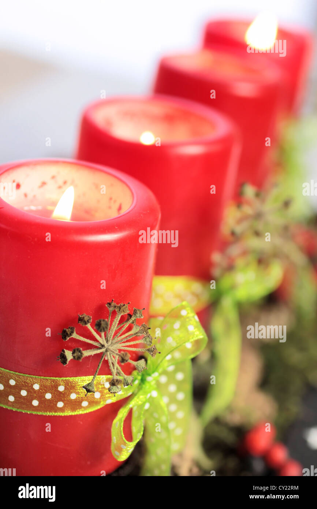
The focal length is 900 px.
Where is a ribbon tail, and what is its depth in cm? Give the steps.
Location: (224, 357)
Opposite edges: (204, 425), (231, 297)
Apparent size = sqrt((231 - 204)**2 + (425 - 297)**2) = 131 px
True size ~ 6.5 cm
Distance from the camera = focal length * true size / apparent size = 900 * 6.5 / 131 = 44.7 cm
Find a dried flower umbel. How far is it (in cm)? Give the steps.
Location: (112, 344)
Opposite edges: (64, 365), (148, 327)
Apparent size = sqrt((148 - 64)**2 + (365 - 327)**2) = 92 px
True size ~ 3.4 cm
Distance from the camera = focal length * true size / apparent size = 900 * 3.4 / 92 = 33.3 cm
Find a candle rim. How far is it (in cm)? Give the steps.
Location: (187, 104)
Opposite edges: (82, 114), (236, 128)
Apparent size = sqrt((236 - 82)**2 + (128 - 114)**2) = 155 px
True size ~ 7.2 cm
Distance from the camera = focal length * true size / apparent size = 900 * 7.2 / 155 = 41.8 cm
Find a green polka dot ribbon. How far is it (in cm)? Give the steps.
Location: (161, 393)
Opposite edges: (142, 474), (187, 303)
Apparent size = sqrt((187 - 142)**2 + (474 - 303)**2) = 177 px
True size ~ 7.2 cm
Distance from the camera = focal length * true size / apparent size = 900 * 7.2 / 177 = 36.6 cm
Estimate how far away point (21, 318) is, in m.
0.323
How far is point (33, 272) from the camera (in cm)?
31.7
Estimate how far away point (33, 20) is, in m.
0.488
